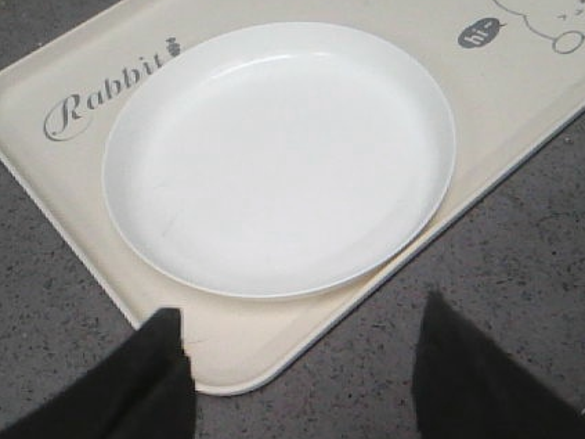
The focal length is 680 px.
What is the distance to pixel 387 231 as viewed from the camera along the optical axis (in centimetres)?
32.8

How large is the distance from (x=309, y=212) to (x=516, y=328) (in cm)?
11.3

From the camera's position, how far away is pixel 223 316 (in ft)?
1.049

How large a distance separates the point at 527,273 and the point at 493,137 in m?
0.081

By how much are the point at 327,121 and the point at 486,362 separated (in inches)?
11.44

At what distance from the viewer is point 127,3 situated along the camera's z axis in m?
0.446

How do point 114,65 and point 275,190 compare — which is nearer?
point 275,190

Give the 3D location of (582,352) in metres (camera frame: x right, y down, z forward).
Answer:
(0.124, 0.057, 0.290)

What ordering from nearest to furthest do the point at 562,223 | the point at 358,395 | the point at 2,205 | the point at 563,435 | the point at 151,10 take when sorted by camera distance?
the point at 563,435 < the point at 358,395 < the point at 562,223 < the point at 2,205 < the point at 151,10

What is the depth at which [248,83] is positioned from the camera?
1.319 ft

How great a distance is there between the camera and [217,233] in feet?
1.131

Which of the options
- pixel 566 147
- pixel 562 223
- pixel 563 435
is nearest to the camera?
pixel 563 435

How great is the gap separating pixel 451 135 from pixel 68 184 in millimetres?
208

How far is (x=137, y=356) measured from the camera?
0.317ft

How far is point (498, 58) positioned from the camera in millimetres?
389

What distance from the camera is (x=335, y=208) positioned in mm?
343

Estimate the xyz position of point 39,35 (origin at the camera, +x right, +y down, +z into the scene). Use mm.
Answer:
(-169, -123, 456)

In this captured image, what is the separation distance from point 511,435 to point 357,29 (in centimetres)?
34.4

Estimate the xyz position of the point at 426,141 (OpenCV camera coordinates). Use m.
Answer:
(0.071, -0.041, 0.356)

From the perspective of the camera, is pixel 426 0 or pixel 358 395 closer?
pixel 358 395

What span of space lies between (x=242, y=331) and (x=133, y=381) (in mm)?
226

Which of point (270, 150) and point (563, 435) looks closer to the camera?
point (563, 435)

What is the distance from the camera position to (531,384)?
0.297 ft
